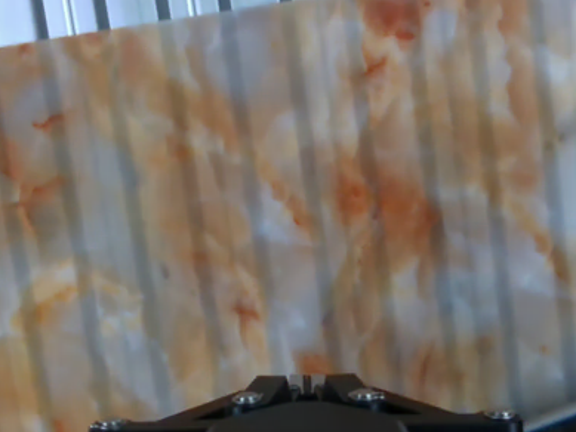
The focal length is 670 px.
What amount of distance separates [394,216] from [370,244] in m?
0.025

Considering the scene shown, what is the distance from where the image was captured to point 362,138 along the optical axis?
43.9cm

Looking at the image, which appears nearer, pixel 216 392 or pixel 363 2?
pixel 363 2

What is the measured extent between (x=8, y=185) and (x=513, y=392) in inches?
14.39

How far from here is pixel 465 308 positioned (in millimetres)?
449

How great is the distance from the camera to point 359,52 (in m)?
0.433

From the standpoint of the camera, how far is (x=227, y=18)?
0.433m

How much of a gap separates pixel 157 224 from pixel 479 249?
0.707 ft

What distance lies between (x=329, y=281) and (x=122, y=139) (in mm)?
166

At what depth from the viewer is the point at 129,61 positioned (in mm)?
437

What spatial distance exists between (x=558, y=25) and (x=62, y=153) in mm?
333

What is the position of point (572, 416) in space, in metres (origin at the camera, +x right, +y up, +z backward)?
(0.191, -0.135, -0.444)

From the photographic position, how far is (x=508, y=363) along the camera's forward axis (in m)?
0.452

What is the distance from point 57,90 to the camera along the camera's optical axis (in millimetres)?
440

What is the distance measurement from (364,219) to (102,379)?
8.18 inches

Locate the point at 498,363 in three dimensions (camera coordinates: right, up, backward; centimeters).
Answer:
(14.3, -10.0, -45.2)

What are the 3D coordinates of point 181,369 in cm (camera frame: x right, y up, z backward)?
(-7.2, -10.4, -45.7)

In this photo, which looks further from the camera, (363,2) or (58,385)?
(58,385)

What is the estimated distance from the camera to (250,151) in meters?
0.441

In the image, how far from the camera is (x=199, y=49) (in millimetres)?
436
